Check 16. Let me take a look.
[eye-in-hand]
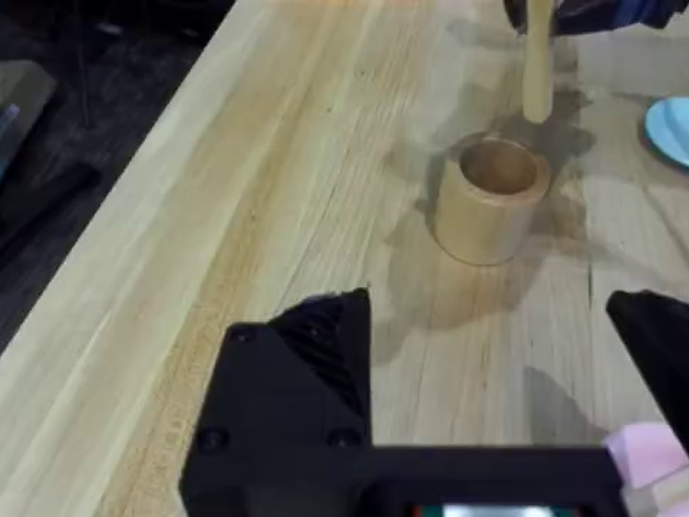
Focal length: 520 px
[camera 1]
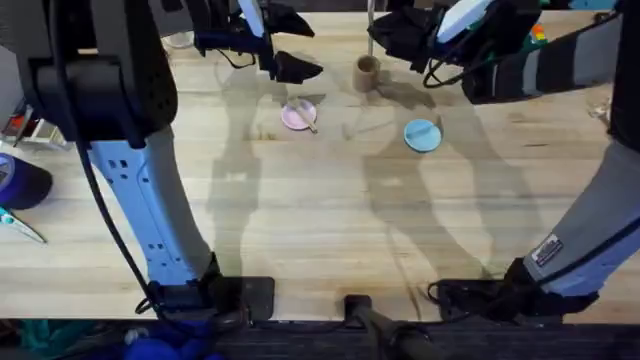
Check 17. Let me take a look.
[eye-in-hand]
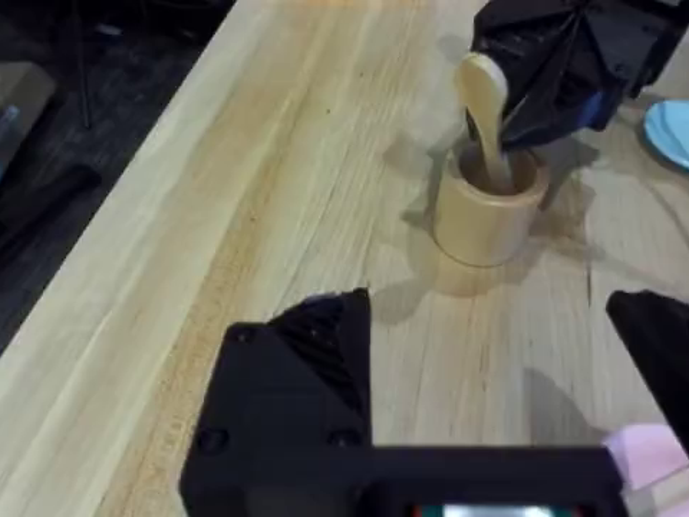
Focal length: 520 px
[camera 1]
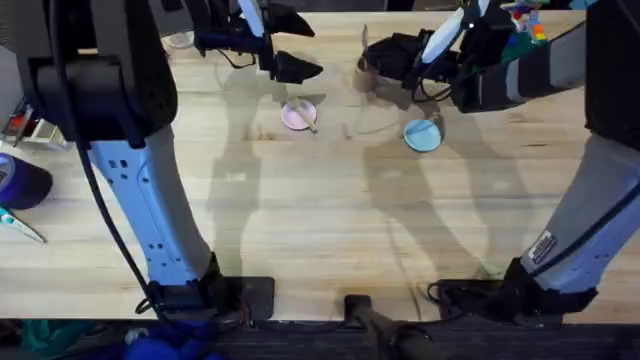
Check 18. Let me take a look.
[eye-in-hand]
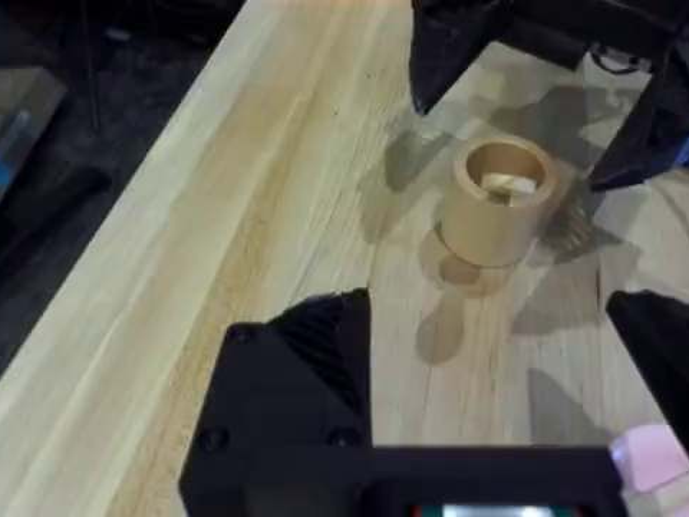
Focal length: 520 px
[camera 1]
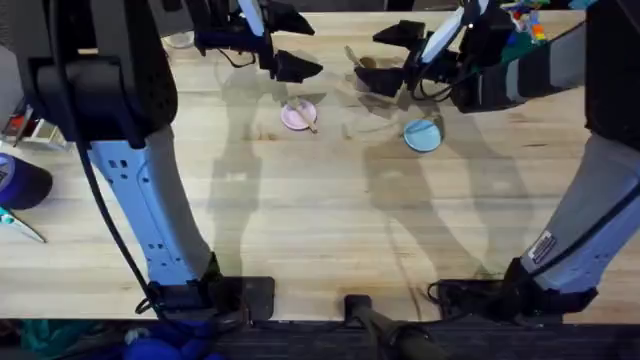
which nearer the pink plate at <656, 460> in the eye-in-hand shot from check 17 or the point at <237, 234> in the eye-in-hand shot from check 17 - the pink plate at <656, 460> in the eye-in-hand shot from check 17
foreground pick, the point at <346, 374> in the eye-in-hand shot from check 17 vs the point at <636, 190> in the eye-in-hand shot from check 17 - the point at <346, 374> in the eye-in-hand shot from check 17
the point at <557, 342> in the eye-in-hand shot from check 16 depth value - 29 cm
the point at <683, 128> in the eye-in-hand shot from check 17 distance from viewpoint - 39 cm
